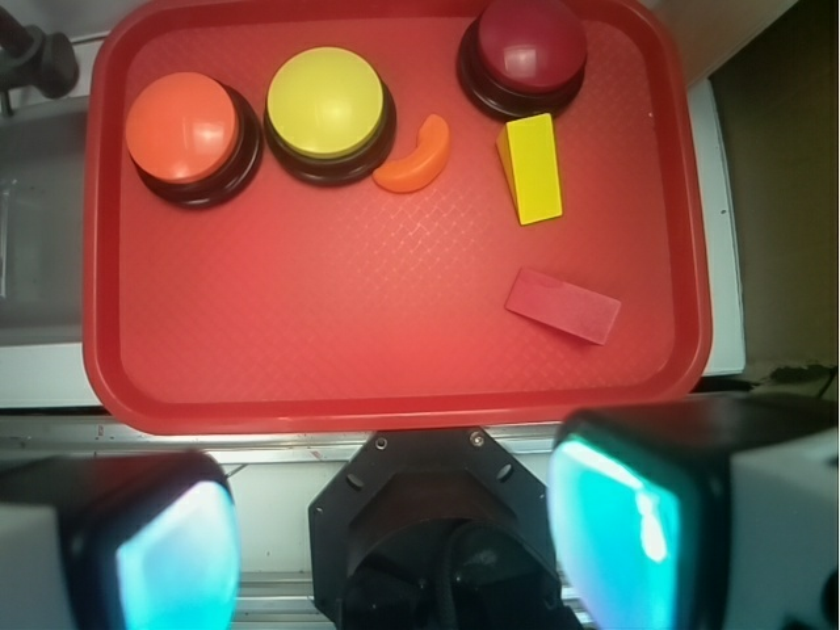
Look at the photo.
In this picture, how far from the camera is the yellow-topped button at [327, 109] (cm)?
27.6
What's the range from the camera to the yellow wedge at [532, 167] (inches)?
11.6
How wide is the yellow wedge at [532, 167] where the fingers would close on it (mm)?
36
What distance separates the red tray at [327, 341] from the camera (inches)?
11.9
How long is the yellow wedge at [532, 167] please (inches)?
2.8
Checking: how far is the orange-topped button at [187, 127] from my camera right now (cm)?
27.6
